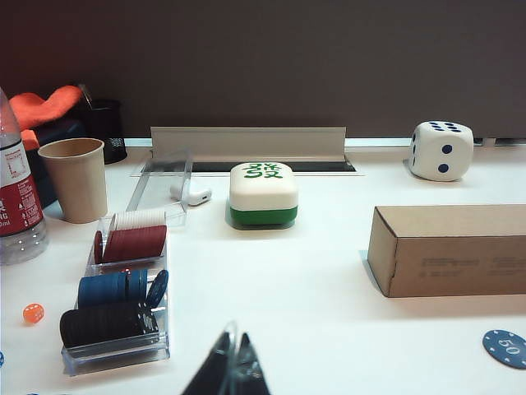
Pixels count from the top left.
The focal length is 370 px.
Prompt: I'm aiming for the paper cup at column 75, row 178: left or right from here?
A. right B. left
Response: B

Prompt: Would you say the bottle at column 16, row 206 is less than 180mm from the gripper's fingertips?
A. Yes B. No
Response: B

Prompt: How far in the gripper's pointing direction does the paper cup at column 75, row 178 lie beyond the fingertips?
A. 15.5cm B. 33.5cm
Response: B

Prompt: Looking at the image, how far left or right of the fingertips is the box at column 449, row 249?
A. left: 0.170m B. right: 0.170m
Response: B

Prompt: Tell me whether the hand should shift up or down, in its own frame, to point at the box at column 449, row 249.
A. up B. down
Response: B

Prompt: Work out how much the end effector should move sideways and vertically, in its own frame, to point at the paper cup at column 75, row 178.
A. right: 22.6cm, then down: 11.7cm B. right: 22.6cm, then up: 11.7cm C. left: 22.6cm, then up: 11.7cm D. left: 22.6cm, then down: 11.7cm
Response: D

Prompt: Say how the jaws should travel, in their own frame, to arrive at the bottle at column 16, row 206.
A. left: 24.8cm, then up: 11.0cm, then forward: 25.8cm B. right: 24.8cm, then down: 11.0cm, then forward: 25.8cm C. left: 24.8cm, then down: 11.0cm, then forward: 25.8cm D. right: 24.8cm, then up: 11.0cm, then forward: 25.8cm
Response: C

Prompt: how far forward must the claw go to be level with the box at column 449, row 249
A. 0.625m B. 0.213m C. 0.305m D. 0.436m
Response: B

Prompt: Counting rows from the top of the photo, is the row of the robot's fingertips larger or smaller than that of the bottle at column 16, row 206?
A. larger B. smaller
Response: A

